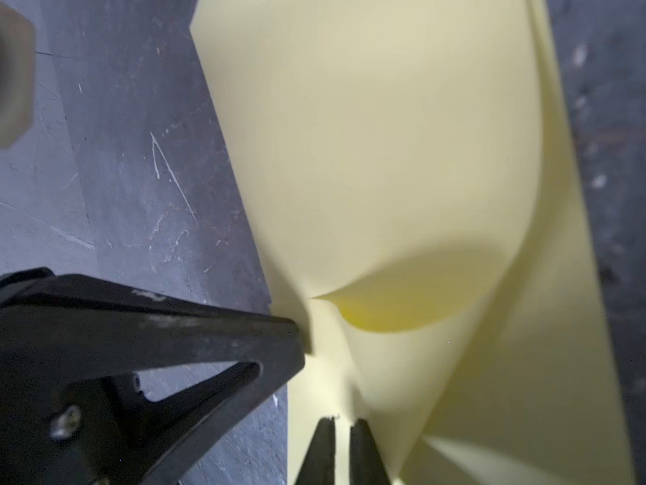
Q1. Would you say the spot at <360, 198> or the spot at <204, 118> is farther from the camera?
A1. spot at <204, 118>

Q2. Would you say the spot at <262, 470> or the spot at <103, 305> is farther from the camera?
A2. spot at <262, 470>

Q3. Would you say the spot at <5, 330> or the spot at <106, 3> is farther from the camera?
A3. spot at <106, 3>

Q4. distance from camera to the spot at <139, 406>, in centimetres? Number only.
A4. 11.1

